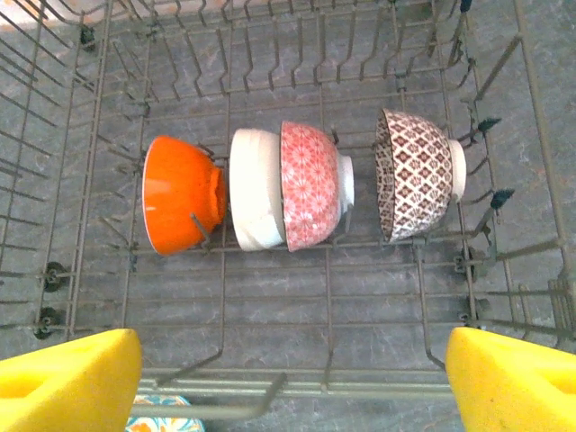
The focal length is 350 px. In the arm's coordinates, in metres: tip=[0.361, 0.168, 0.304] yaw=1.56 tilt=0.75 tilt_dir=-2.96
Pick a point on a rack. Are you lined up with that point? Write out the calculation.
Rack: pixel (329, 306)
Where the gripper would land, going straight down: (341, 320)
Error right in the image ≈ -0.011 m
Error up in the image ≈ 0.014 m
Image right, in the arm's axes = (cos(yaw), sin(yaw)) = (cos(1.56), sin(1.56)) = (0.011, 1.000)
Image up, in the arm's axes = (-sin(yaw), cos(yaw)) = (-1.000, 0.011)
Move = error right · image right + error up · image up = -0.011 · (0.011, 1.000) + 0.014 · (-1.000, 0.011) = (-0.014, -0.011) m
Goal = tip + move = (0.361, 0.168) + (-0.014, -0.011) = (0.347, 0.157) m
Distance to move = √((-0.014)² + (-0.011)²) = 0.018 m
Lined up (within 0.02 m)? 0.018 < 0.02, so yes
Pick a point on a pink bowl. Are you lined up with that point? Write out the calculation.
Pink bowl: pixel (310, 198)
Where the gripper would land, going straight down: (341, 320)
Error right in the image ≈ -0.014 m
Error up in the image ≈ 0.092 m
Image right, in the arm's axes = (cos(yaw), sin(yaw)) = (cos(1.56), sin(1.56)) = (0.011, 1.000)
Image up, in the arm's axes = (-sin(yaw), cos(yaw)) = (-1.000, 0.011)
Move = error right · image right + error up · image up = -0.014 · (0.011, 1.000) + 0.092 · (-1.000, 0.011) = (-0.092, -0.013) m
Goal = tip + move = (0.361, 0.168) + (-0.092, -0.013) = (0.269, 0.155) m
Distance to move = √((-0.092)² + (-0.013)²) = 0.093 m
Lined up (within 0.02 m)? 0.093 ≥ 0.02, so no
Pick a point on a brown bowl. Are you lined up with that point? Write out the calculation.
Brown bowl: pixel (416, 187)
Where the gripper would land, going straight down: (341, 320)
Error right in the image ≈ 0.064 m
Error up in the image ≈ 0.097 m
Image right, in the arm's axes = (cos(yaw), sin(yaw)) = (cos(1.56), sin(1.56)) = (0.011, 1.000)
Image up, in the arm's axes = (-sin(yaw), cos(yaw)) = (-1.000, 0.011)
Move = error right · image right + error up · image up = 0.064 · (0.011, 1.000) + 0.097 · (-1.000, 0.011) = (-0.096, 0.065) m
Goal = tip + move = (0.361, 0.168) + (-0.096, 0.065) = (0.265, 0.233) m
Distance to move = √((-0.096)² + 0.065²) = 0.116 m
Lined up (within 0.02 m)? 0.116 ≥ 0.02, so no
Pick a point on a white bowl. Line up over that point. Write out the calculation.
White bowl: pixel (256, 200)
Where the gripper would land, going straight down: (341, 320)
Error right in the image ≈ -0.057 m
Error up in the image ≈ 0.094 m
Image right, in the arm's axes = (cos(yaw), sin(yaw)) = (cos(1.56), sin(1.56)) = (0.011, 1.000)
Image up, in the arm's axes = (-sin(yaw), cos(yaw)) = (-1.000, 0.011)
Move = error right · image right + error up · image up = -0.057 · (0.011, 1.000) + 0.094 · (-1.000, 0.011) = (-0.095, -0.056) m
Goal = tip + move = (0.361, 0.168) + (-0.095, -0.056) = (0.266, 0.112) m
Distance to move = √((-0.095)² + (-0.056)²) = 0.110 m
Already lined up (within 0.02 m)? 0.110 ≥ 0.02, so no
